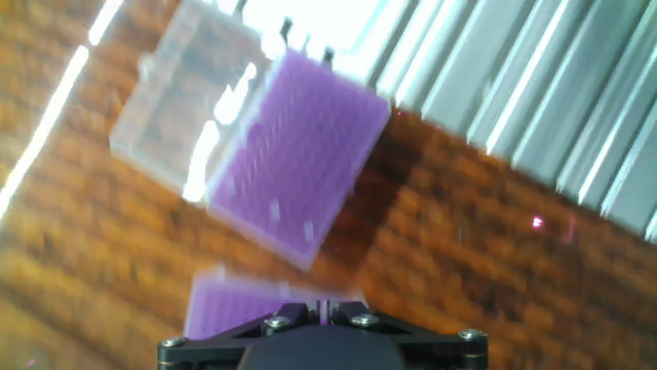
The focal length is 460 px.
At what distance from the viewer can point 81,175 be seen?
366 millimetres

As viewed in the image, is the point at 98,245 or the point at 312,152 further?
the point at 98,245

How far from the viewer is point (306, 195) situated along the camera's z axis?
321 millimetres

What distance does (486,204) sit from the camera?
0.36 meters

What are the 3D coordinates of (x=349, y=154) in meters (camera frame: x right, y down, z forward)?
(0.013, -0.018, 0.322)

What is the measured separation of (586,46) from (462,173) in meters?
0.14

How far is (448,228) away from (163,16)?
0.921 ft

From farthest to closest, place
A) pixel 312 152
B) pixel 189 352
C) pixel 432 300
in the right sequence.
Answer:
1. pixel 432 300
2. pixel 312 152
3. pixel 189 352

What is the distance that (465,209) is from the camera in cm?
36.4

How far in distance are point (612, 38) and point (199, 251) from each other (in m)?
0.37

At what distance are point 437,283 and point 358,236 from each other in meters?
0.07

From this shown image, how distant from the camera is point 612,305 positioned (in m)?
0.36

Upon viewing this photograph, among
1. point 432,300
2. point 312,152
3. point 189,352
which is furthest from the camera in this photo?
point 432,300

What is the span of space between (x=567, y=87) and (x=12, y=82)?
440 mm

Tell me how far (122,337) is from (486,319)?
0.926 ft

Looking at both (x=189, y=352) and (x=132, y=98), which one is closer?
(x=189, y=352)

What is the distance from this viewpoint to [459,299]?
362 mm

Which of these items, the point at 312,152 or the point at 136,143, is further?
the point at 136,143

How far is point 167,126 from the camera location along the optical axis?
367mm

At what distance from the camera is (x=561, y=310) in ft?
1.19

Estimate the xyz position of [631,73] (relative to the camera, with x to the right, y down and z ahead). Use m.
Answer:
(0.238, -0.085, 0.369)

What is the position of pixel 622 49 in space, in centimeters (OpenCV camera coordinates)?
(23.1, -10.4, 37.0)

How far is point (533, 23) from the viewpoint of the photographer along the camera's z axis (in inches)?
14.56
